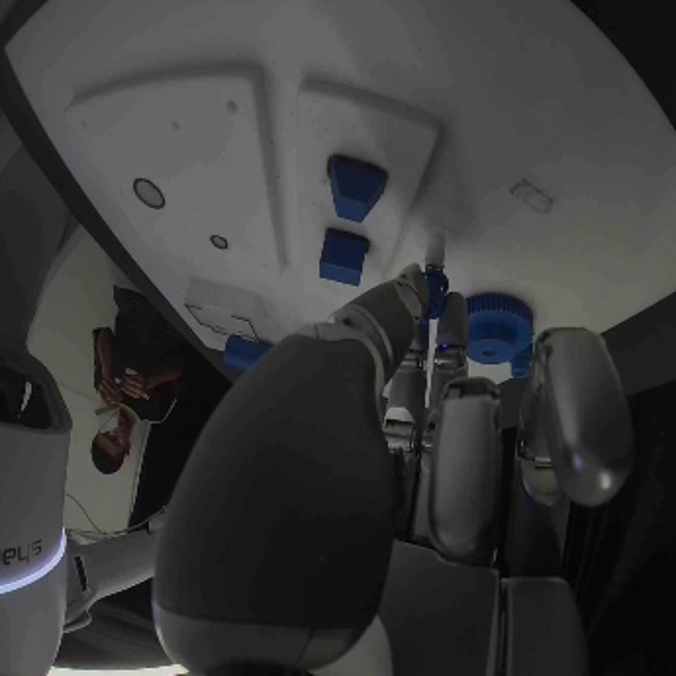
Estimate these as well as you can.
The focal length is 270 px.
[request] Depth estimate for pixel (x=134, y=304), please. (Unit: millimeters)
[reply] I'd estimate 1053 mm.
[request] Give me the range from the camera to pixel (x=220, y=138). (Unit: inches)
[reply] Its depth is about 3.9 in.
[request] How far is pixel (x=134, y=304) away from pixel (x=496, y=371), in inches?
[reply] It's about 55.0 in.
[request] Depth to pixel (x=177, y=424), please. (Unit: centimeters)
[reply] Roughly 139.9 cm.
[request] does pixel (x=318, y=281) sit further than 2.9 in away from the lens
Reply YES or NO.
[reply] YES
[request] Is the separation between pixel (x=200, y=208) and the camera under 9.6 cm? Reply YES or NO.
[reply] NO
